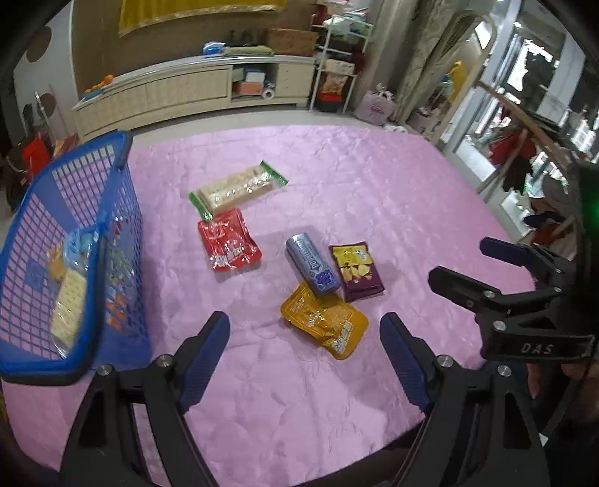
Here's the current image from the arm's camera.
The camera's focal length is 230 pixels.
### Estimate the camera's range to the purple chip bag located at (356, 271). Measure in metres.
0.267 metres

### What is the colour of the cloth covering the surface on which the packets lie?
Light pinkish purple

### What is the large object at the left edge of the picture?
A plastic basket

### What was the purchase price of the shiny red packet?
The photo does not show the price of the red packet, so it cannot be determined.

